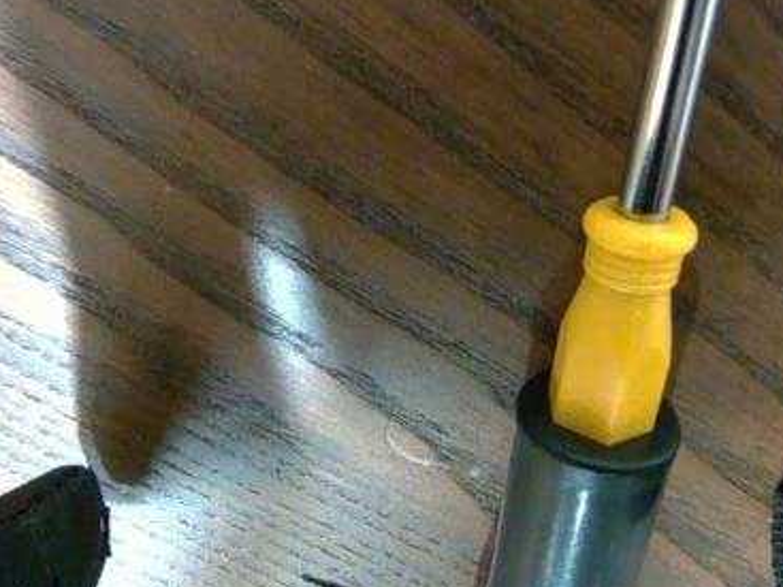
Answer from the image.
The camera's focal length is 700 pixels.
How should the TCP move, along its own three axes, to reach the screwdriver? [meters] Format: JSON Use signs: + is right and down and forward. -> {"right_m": 0.017, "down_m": -0.024, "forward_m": -0.012}
